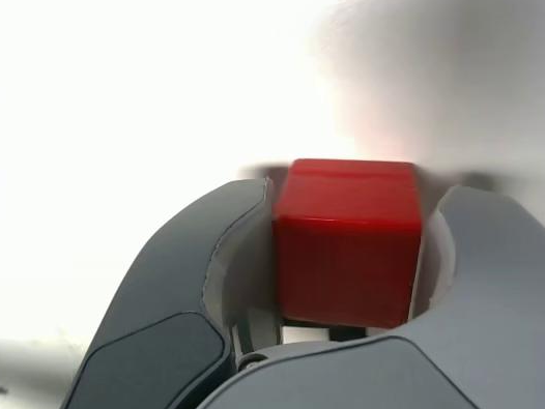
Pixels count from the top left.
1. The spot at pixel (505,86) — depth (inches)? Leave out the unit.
4.7
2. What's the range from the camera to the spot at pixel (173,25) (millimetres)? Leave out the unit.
131
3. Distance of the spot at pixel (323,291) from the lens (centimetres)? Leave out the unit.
11.7
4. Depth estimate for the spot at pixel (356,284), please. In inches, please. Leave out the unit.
4.5
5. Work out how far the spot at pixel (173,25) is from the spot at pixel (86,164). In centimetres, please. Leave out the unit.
7.0
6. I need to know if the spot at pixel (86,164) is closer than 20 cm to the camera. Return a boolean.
true
